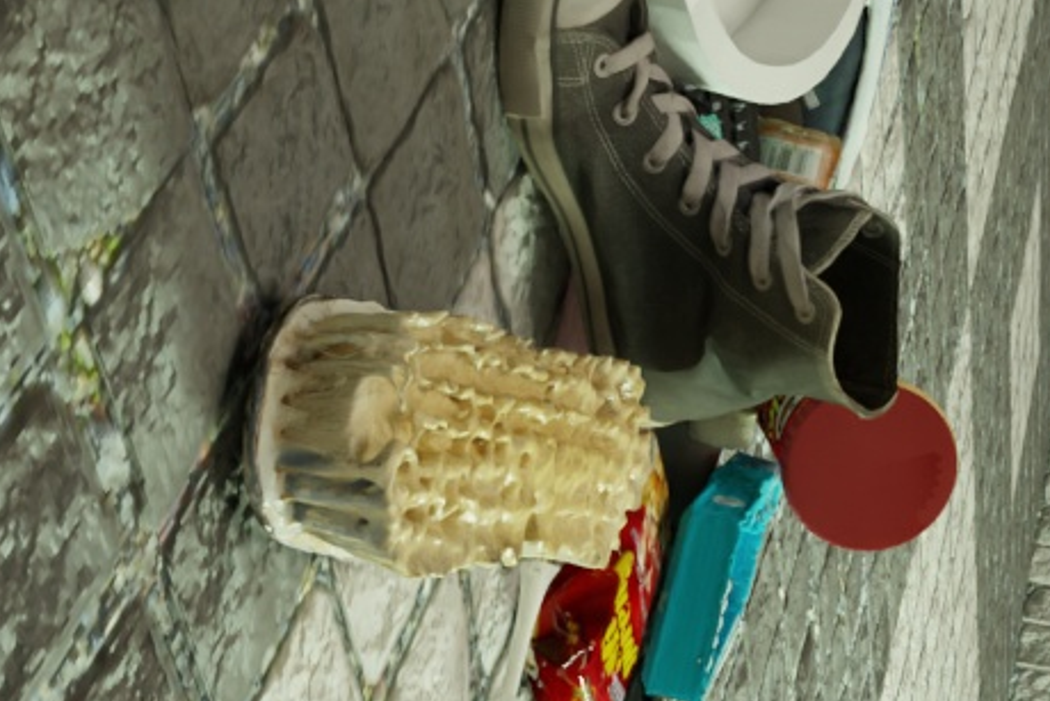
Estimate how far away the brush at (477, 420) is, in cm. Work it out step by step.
Opposite edges: (254, 397), (647, 487)
Actual span across the line of sight ≈ 13.8 cm
Span in pixels = sqrt((647 - 254)^2 + (487 - 397)^2) = 403 px
Focal length ≈ 2090 px
Depth = focal length * actual span / span in pixels = 2090 * 13.8 / 403 = 71.6 cm
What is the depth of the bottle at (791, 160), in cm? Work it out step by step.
Opposite edges: (775, 115), (760, 443)
Actual span across the line of sight ≈ 16.5 cm
Span in pixels = sqrt((775 - 760)^2 + (443 - 115)^2) = 328 px
Depth = focal length * actual span / span in pixels = 2090 * 16.5 / 328 = 105.1 cm
